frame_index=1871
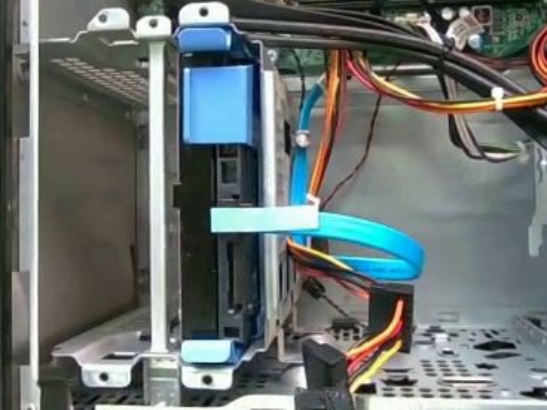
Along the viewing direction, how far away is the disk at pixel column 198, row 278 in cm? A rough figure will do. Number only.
20
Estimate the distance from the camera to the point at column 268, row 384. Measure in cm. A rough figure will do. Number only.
20
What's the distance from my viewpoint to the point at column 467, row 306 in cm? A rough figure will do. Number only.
34
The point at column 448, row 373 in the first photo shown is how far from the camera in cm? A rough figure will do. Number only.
24
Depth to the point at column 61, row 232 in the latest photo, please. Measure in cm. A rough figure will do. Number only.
26
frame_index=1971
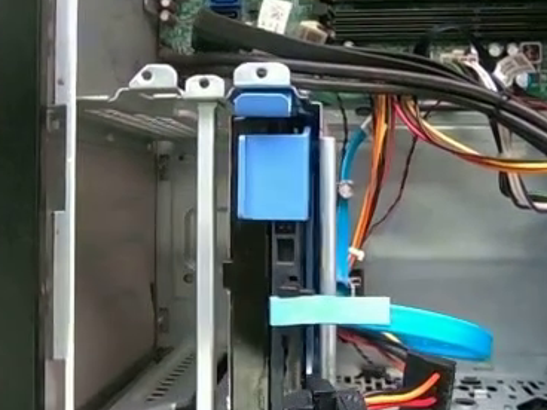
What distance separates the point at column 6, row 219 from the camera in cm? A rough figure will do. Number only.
17
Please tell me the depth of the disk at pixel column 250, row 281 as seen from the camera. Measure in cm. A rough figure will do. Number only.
18
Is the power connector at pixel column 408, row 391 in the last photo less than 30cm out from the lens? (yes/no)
Yes.
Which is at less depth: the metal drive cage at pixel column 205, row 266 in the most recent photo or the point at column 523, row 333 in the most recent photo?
metal drive cage at pixel column 205, row 266 in the most recent photo
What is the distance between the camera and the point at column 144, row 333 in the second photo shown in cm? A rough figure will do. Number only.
31
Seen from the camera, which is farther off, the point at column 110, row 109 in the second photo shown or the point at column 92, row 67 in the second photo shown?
point at column 92, row 67 in the second photo shown
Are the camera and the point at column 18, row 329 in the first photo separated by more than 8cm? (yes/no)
Yes.
